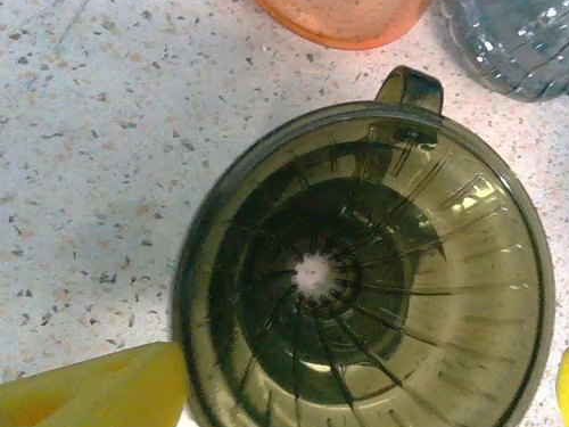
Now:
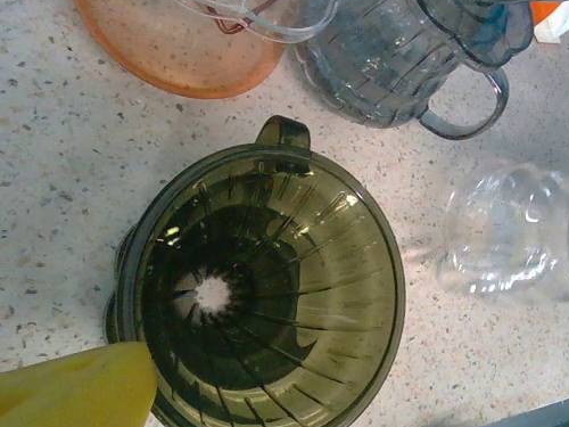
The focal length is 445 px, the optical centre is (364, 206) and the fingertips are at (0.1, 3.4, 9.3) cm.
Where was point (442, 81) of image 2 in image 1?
out of view
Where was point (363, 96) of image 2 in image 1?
[515, 61]
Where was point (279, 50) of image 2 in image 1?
[424, 0]
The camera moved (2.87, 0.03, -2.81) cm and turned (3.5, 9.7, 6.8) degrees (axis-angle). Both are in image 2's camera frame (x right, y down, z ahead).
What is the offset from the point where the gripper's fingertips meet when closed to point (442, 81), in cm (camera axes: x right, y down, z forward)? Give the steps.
In image 1: out of view, so can't triangulate
Depth ≈ 26.1 cm
Right of the camera = (x − centre x) × depth / focal length = (442 − 364) × 26.1 / 445 = 4.6 cm
Down from the camera = (y − centre y) × depth / focal length = (81 − 206) × 26.1 / 445 = -7.3 cm
Offset = (right, down, depth) − fingertips = (4.6, -7.3, 26.1) − (0.1, 3.4, 9.3) = (4.5, -10.7, 16.8) cm
Between the fingers? no
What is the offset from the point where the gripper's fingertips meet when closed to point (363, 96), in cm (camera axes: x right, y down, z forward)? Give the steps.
In image 1: (515, 61)
Lens distortion: small
Corrected for the turn = (515, 61) rotated by (-3.5, -9.7, -6.8) degrees = (418, 84)
Parallax in x = 418 − 363 = 55 px
Pixels from centre = 418 − 364 = 54 px
Depth = (focal length × move right − pixels from centre × move ahead) / parallax = (445 × 2.87 − 54 × (-2.81)) / 55 = (1277.15 − (-151.74)) / 55 = 1428.89 / 55 = 26.0 cm
Right of the camera = (x − centre x) × depth / focal length = (363 − 364) × 26.0 / 445 = -0.1 cm
Down from the camera = (y − centre y) × depth / focal length = (96 − 206) × 26.0 / 445 = -6.4 cm
Offset = (right, down, depth) − fingertips = (-0.1, -6.4, 26.0) − (0.1, 3.4, 9.3) = (-0.2, -9.8, 16.7) cm
Between the fingers? no
